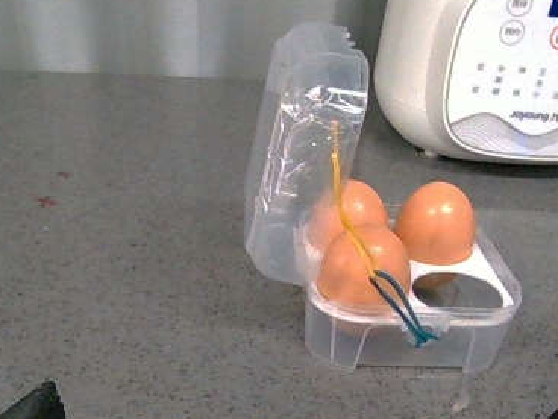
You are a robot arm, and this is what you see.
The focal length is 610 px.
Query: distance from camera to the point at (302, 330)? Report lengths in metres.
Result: 0.300m.
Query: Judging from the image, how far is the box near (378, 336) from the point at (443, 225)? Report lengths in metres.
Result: 0.067m.
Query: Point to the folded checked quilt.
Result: I can't see the folded checked quilt here.
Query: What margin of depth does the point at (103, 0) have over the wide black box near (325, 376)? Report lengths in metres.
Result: I don't see any wide black box in this image.
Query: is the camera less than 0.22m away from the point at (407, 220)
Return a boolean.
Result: False
